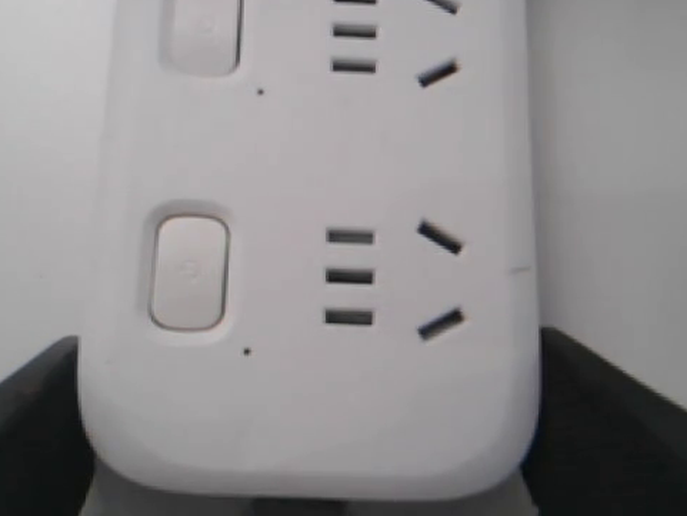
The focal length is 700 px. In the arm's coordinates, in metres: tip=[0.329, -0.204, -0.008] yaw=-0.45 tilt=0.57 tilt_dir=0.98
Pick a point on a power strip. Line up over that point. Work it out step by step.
Power strip: at (304, 197)
Spot straight below the gripper: (309, 411)
Error right in the picture ≈ -0.004 m
Error up in the picture ≈ 0.033 m
Picture right, in the arm's axes = (cos(yaw), sin(yaw)) = (cos(-0.45), sin(-0.45)) = (0.900, -0.435)
Picture up, in the arm's axes = (-sin(yaw), cos(yaw)) = (0.435, 0.900)
Move = error right × picture right + error up × picture up = -0.004 × (0.900, -0.435) + 0.033 × (0.435, 0.900) = (0.011, 0.031) m
Goal = tip + move = (0.329, -0.204) + (0.011, 0.031) = (0.340, -0.173) m
Length of the move = √(0.011² + 0.031²) = 0.033 m
Lined up before the move (within 0.02 m)? 0.033 ≥ 0.02, so no
